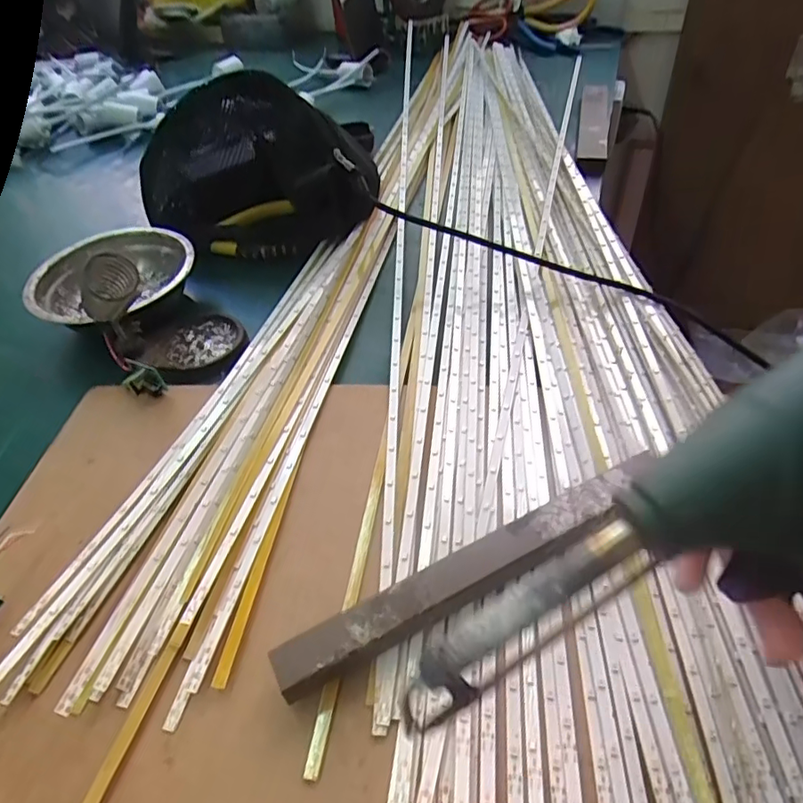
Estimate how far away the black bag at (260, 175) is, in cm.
48.7
